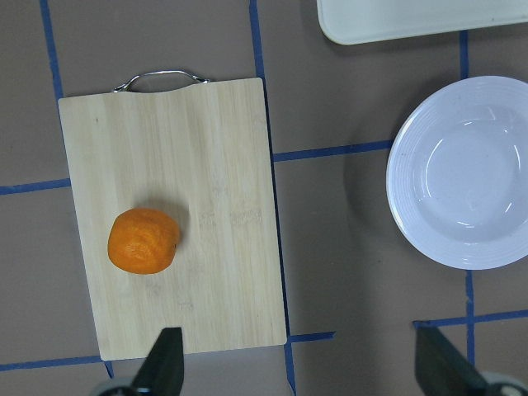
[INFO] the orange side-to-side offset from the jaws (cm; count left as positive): +14.3
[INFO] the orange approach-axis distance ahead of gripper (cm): 24.0
